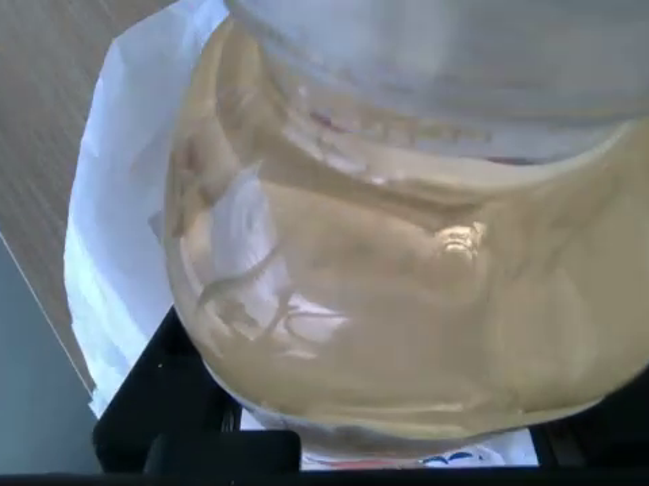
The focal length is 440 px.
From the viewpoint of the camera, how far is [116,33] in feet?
1.008

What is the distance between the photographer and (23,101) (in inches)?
11.06

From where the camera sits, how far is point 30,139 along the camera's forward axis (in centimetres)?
27.0

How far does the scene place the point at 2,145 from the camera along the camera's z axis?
0.879 ft

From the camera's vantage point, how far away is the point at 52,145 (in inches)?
10.59

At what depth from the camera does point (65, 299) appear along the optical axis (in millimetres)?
231

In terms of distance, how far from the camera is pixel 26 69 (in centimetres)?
29.1

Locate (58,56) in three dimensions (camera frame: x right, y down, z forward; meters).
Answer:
(-0.180, -0.127, 0.297)

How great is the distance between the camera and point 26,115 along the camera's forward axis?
10.90 inches

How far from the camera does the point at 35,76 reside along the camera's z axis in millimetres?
290
